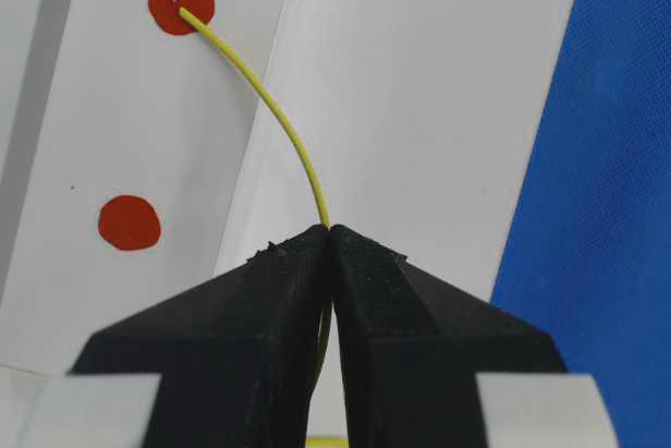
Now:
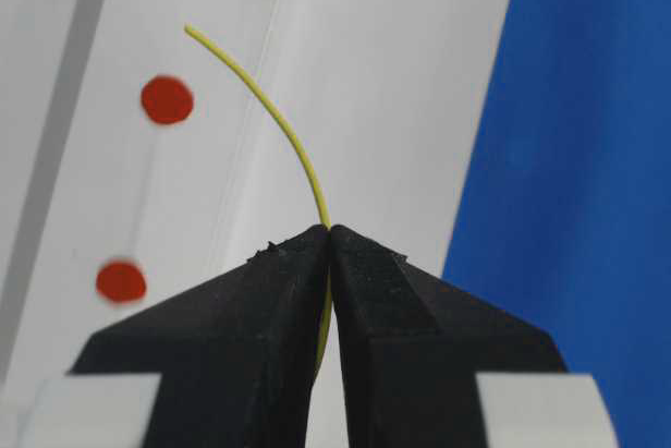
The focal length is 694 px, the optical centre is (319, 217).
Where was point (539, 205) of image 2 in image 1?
[630, 141]
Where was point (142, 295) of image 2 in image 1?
[154, 243]
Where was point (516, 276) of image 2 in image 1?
[599, 226]
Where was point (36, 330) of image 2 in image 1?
[30, 282]
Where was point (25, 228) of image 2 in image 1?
[18, 161]
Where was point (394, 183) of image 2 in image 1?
[457, 112]
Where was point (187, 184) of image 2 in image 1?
[208, 109]
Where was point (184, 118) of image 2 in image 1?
[203, 26]
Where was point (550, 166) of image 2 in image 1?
[645, 94]
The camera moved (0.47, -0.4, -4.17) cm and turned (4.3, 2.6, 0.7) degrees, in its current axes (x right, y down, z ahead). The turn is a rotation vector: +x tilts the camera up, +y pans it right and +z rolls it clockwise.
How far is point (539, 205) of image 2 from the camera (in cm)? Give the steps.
In image 1: (630, 141)
Lens distortion: small
With the camera's turn undone = (630, 141) rotated by (-4.3, -2.6, -0.7) degrees = (591, 191)
Disparity in x = 591 - 539 = 52 px
Pixels from centre = 591 - 319 = 272 px
Depth = (focal length × move right - pixels from centre × move ahead) / disparity = (694 × 0.47 - 272 × (-4.17)) / 52 = (326.18 - (-1134.24)) / 52 = 1460.42 / 52 = 28.1 cm
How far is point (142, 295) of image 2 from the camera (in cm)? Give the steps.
In image 1: (154, 243)
Lens distortion: small
With the camera's turn undone = (154, 243) rotated by (-4.3, -2.6, -0.7) degrees = (120, 298)
Disparity in x = 120 - 142 = -22 px
Pixels from centre = 120 - 319 = -199 px
Depth = (focal length × move right - pixels from centre × move ahead) / disparity = (694 × 0.47 - (-199) × (-4.17)) / (-22) = (326.18 - 829.83) / (-22) = -503.65 / (-22) = 22.9 cm
